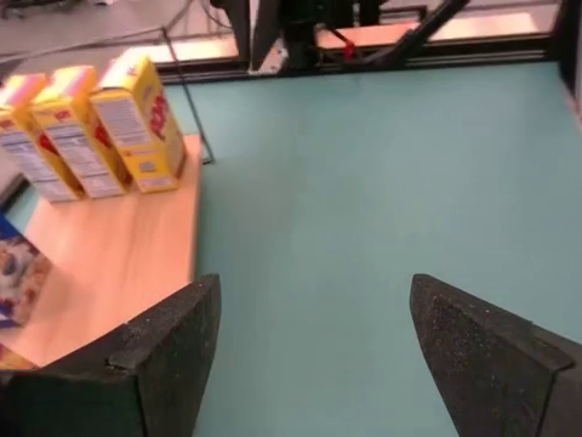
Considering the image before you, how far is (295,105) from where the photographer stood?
22.89 inches

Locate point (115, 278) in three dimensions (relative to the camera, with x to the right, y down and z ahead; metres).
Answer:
(-0.164, 0.056, 0.362)

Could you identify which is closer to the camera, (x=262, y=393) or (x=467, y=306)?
(x=467, y=306)

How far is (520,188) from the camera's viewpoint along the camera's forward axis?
0.41 meters

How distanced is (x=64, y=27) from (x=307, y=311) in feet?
13.80

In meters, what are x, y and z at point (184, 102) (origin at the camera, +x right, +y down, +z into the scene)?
(-0.173, -0.188, 0.635)

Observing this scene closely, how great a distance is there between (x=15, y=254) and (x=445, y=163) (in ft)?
1.48

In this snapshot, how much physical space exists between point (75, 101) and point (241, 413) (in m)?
0.31

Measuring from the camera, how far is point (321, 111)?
0.56m

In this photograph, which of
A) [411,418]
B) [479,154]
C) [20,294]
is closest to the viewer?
[411,418]

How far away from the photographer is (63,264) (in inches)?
15.15

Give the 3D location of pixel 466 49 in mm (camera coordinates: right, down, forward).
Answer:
(263, -254, 596)

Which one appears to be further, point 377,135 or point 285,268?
point 377,135

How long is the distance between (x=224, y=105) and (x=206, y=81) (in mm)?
90

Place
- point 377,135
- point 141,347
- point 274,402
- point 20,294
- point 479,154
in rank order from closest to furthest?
1. point 141,347
2. point 274,402
3. point 20,294
4. point 479,154
5. point 377,135

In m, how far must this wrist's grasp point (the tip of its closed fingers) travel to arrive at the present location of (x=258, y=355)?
0.25

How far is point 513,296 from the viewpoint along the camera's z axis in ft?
1.11

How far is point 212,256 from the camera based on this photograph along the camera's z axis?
1.368 ft

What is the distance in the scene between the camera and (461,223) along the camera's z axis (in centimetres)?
39.7

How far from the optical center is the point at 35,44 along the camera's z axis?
3.35 metres

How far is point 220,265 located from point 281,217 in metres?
0.09

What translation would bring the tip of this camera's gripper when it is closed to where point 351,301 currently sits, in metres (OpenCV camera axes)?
(0.047, 0.056, 0.250)

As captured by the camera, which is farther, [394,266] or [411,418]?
[394,266]

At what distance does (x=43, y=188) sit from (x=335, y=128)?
1.193 feet

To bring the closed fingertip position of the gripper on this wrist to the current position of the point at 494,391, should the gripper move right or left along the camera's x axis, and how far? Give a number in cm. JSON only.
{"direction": "right", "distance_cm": 3.0}

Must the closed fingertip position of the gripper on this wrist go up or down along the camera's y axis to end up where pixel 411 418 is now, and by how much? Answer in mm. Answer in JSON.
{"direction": "down", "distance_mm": 127}

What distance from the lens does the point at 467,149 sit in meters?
0.47
